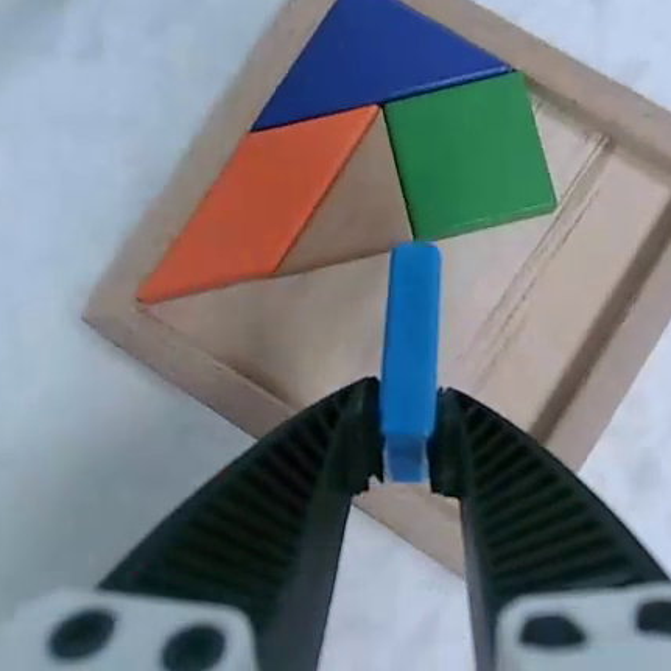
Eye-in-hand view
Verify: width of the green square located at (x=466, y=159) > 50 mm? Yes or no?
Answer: No
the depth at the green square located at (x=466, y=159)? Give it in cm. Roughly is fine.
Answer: 18
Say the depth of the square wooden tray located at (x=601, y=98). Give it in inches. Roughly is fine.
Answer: 7
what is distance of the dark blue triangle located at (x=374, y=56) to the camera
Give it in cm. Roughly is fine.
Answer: 18
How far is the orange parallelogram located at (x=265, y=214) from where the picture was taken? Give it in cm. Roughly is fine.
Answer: 18
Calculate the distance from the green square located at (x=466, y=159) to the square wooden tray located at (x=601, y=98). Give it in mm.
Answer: 40
